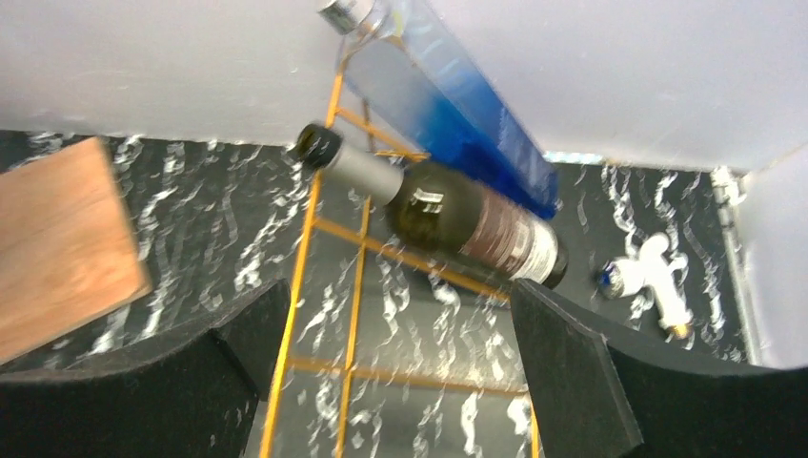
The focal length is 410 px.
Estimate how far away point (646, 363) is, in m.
0.068
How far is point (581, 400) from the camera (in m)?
0.089
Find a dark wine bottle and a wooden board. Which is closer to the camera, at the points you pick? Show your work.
Dark wine bottle: at (450, 218), depth ~ 29.8 cm
Wooden board: at (71, 267), depth ~ 45.1 cm
Depths: 29.8 < 45.1
Closer: dark wine bottle
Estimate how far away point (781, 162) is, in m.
0.460
